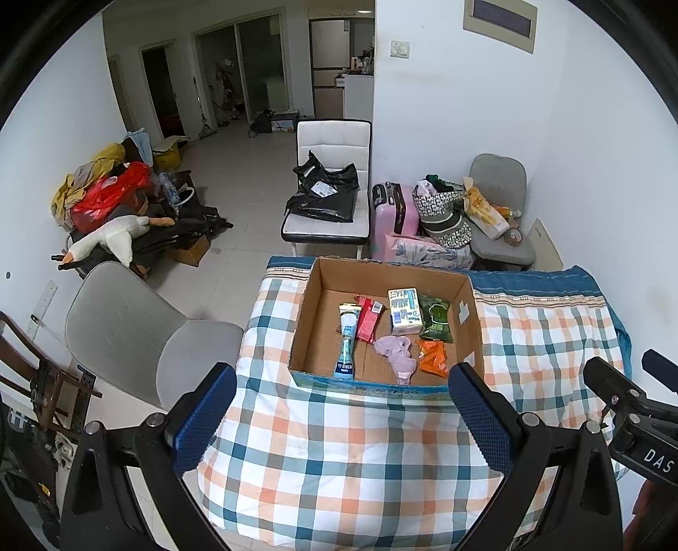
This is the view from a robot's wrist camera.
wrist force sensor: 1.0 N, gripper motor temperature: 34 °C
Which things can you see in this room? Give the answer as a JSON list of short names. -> ["cardboard box", "checkered tablecloth", "tube", "red packet", "green packet", "orange packet", "small carton", "crumpled light purple item", "chairs", "black plastic bag", "pink suitcase", "white goose plush", "red bag"]
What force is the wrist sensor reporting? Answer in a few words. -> 1.0 N
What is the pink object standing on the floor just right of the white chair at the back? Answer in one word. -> Suitcase
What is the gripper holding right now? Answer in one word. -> Nothing
Which one's further back, the point at (465, 316) or the spot at (276, 271)? -> the spot at (276, 271)
